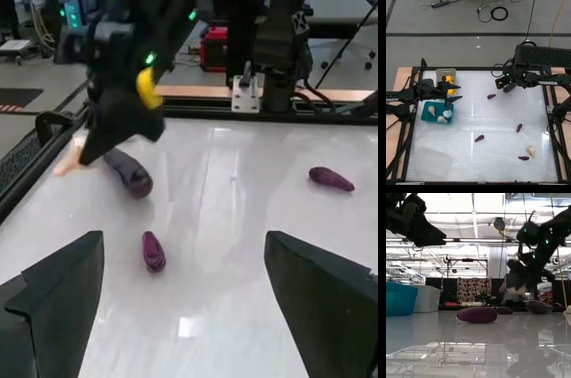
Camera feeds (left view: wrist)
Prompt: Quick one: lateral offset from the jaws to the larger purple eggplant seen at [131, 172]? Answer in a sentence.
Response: Laterally, the larger purple eggplant seen at [131, 172] lies away from the gripper tips by 4.5 cm left.

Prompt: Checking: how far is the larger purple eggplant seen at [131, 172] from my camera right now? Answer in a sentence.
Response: The scene depth at the larger purple eggplant seen at [131, 172] is 45.7 cm.

